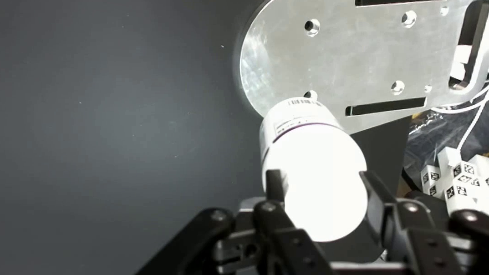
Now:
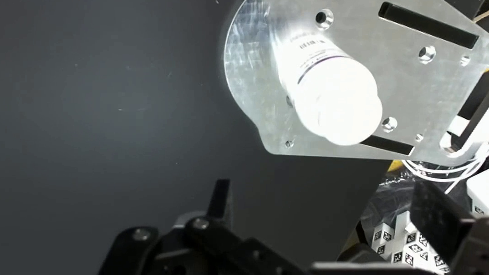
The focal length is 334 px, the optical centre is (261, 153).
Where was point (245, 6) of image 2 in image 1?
[247, 42]
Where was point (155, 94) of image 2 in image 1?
[198, 134]
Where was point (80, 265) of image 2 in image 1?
out of view
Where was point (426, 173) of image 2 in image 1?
[451, 107]
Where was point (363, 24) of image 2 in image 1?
[345, 17]
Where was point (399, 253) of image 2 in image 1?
[451, 188]
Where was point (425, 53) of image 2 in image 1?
[407, 18]
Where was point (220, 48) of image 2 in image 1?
[237, 81]
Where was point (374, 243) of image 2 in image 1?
[425, 186]
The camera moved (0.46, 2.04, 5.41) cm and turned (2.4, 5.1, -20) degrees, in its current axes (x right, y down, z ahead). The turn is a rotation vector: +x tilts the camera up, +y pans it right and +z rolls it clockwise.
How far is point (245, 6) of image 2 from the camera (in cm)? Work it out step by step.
Match in image 1: (247, 42)
Lens distortion: small
With the camera's turn undone = (247, 42) rotated by (-2.4, -5.1, 20) degrees = (254, 54)
Parallax in y = 54 - 6 = 48 px
Pixels from centre = 54 - 153 = -99 px
Depth = (focal length × move down - pixels from centre × move ahead) / parallax = (334 × 2.04 - (-99) × 5.41) / 48 = (681.36 - (-535.59)) / 48 = 1216.95 / 48 = 25.4 cm
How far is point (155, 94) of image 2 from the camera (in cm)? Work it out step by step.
Match in image 1: (198, 134)
Lens distortion: small
With the camera's turn undone = (198, 134) rotated by (-2.4, -5.1, 20) degrees = (176, 122)
Parallax in y = 122 - 94 = 28 px
Pixels from centre = 122 - 153 = -31 px
Depth = (focal length × move down - pixels from centre × move ahead) / parallax = (334 × 2.04 - (-31) × 5.41) / 28 = (681.36 - (-167.71)) / 28 = 849.07 / 28 = 30.3 cm
